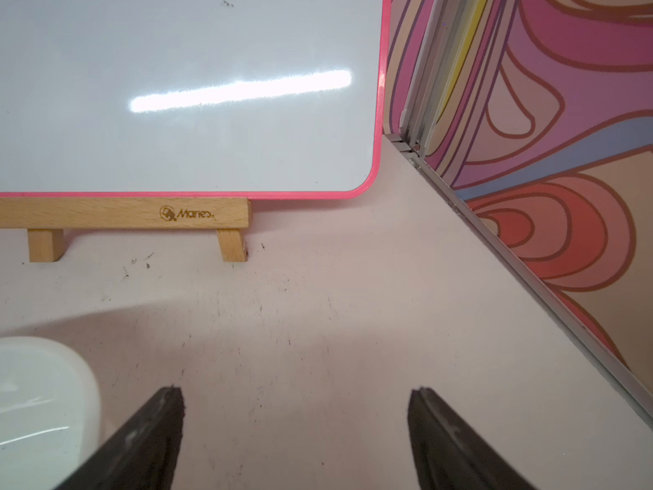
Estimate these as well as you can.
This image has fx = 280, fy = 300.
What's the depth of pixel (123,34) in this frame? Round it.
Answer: 18 centimeters
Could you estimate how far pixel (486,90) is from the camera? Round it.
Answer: 33 centimeters
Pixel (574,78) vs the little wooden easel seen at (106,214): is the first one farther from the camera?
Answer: Yes
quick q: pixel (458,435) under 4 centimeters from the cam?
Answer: No
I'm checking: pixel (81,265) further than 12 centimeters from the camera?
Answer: Yes
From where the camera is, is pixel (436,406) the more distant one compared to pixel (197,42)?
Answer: No
